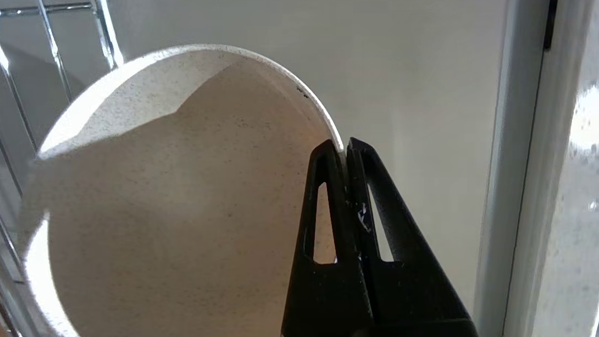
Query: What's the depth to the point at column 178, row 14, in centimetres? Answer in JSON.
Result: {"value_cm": 27}
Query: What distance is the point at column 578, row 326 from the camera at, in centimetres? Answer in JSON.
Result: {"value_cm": 24}
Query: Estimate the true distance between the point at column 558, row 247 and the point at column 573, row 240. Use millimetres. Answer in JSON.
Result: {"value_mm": 10}
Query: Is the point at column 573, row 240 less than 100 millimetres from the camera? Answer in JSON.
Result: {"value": false}
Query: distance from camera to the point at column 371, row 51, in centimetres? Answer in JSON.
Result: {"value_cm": 24}
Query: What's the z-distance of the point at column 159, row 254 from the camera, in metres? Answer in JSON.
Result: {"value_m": 0.19}
